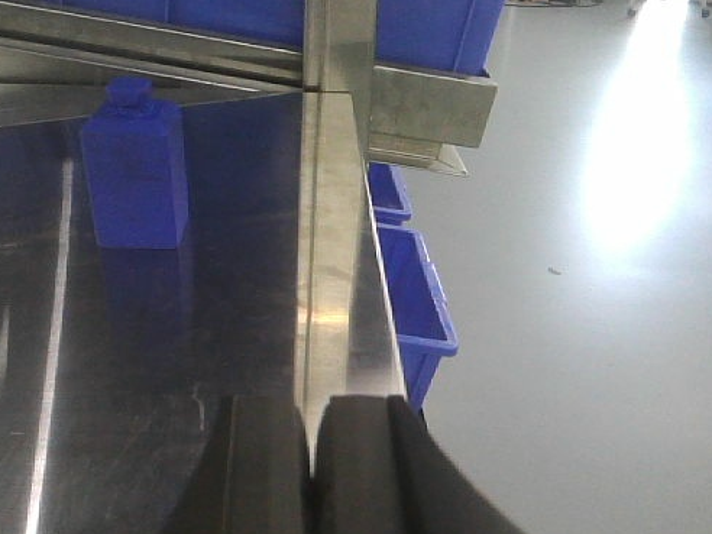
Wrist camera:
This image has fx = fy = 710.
the surface at <627, 128> → the surface at <167, 450> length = 270.6 centimeters
viewer distance to the surface at <352, 421> = 10.5 centimeters
the surface at <167, 450> vs the surface at <342, 379> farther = the surface at <342, 379>
